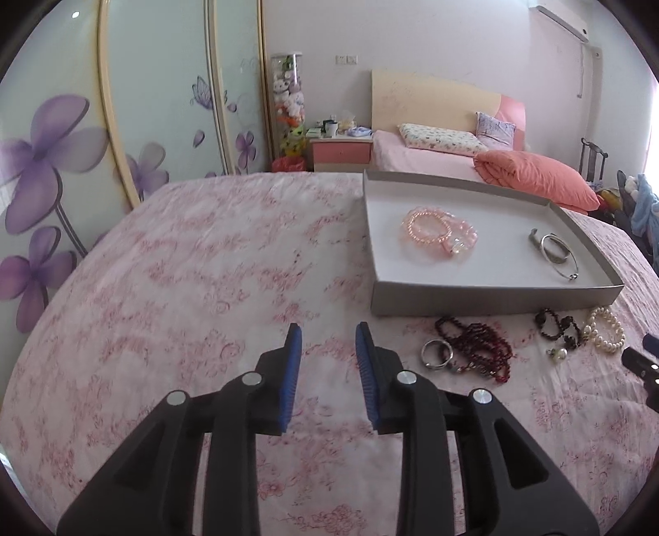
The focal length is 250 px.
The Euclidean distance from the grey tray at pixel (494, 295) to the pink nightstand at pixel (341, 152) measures 1850 millimetres.
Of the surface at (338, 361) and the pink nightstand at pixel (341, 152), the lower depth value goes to the surface at (338, 361).
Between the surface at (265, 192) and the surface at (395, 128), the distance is 1929 millimetres.
